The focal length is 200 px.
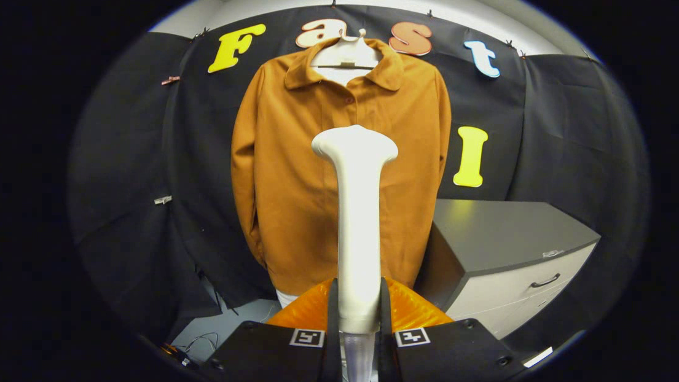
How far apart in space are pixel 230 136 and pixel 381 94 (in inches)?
26.27

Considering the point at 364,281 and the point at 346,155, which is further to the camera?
the point at 346,155

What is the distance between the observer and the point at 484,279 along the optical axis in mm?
209

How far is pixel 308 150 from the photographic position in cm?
35.9

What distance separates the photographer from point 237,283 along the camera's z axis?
0.997 meters

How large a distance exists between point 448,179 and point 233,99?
1023 mm

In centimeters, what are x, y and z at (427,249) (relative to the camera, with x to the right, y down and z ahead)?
(19.0, 14.7, 39.0)

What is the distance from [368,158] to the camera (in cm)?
14.2

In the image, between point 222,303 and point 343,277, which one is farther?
point 222,303

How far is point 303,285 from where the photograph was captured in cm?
40.9

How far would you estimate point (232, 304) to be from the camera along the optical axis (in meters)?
1.070

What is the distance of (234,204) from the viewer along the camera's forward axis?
2.676ft

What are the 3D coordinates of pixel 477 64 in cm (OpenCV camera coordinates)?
(62.9, -71.1, 59.2)

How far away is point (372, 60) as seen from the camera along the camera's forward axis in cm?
32.4

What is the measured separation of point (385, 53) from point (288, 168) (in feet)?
1.050

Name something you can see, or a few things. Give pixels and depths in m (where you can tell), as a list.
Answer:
- brown jacket (289, 169): 0.367 m
- steamer (356, 212): 0.130 m
- white hanger (348, 59)
- grey-topped cabinet (504, 237): 0.279 m
- pale floor (233, 327): 0.925 m

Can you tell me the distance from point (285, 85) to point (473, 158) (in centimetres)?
84.3
